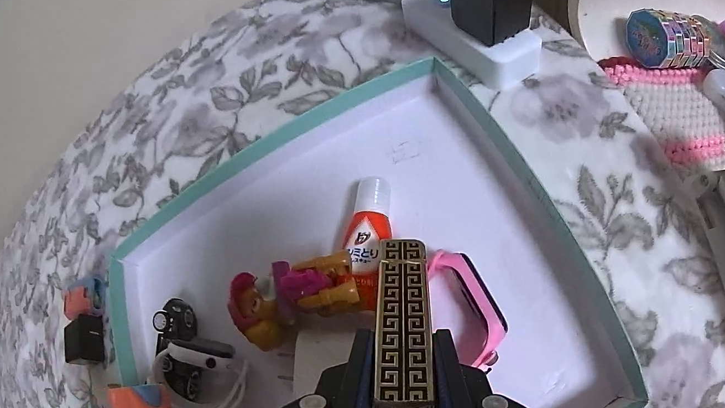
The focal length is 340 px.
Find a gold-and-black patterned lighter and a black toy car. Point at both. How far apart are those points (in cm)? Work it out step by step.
Gold-and-black patterned lighter: pixel (403, 332), depth ≈ 11.6 cm
Black toy car: pixel (176, 320), depth ≈ 17.4 cm
Difference in the image plane ≈ 13.9 cm
Depth difference = 17.4 - 11.6 = 5.8 cm
Straight-line distance = sqrt(difference in the image plane^2 + depth difference^2) = sqrt(13.9^2 + 5.8^2) = 15.1 cm
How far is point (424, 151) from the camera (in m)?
0.207
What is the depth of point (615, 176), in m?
0.181
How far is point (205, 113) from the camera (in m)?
0.267
